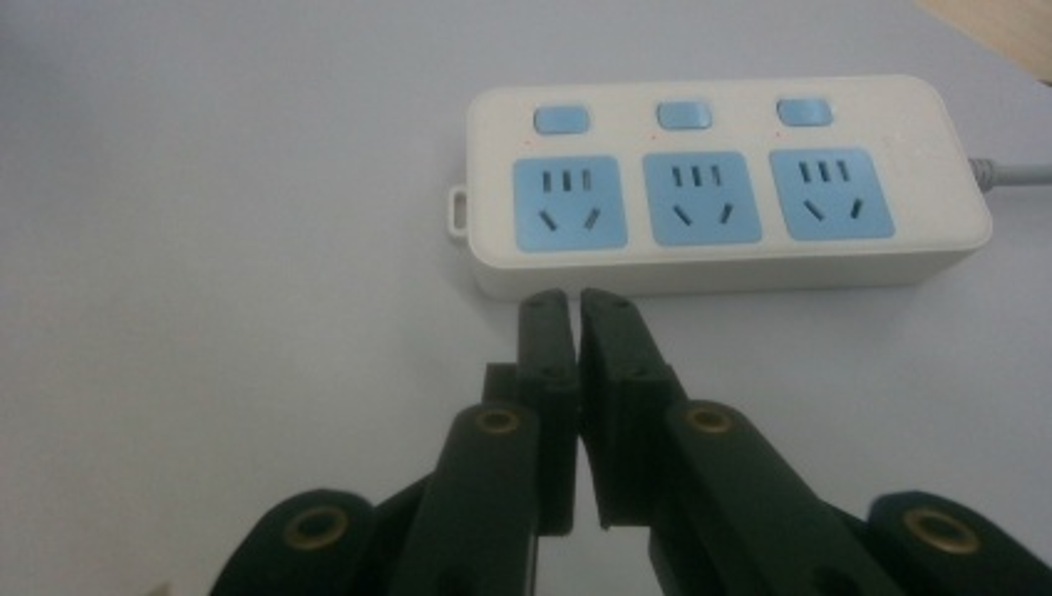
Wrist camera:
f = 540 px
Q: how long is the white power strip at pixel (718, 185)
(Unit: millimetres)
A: 179 millimeters.
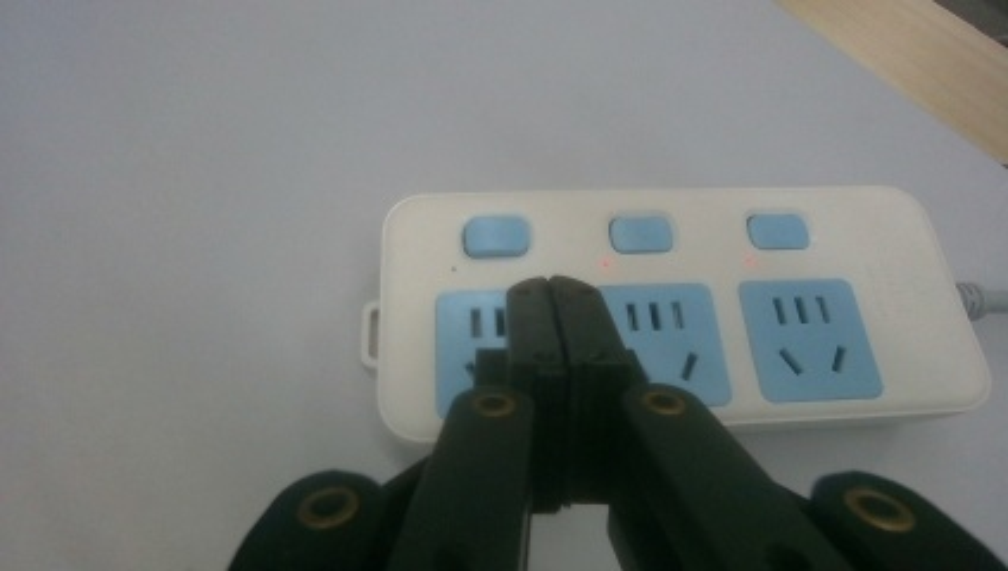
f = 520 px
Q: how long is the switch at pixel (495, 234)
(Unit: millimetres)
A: 18 millimeters.
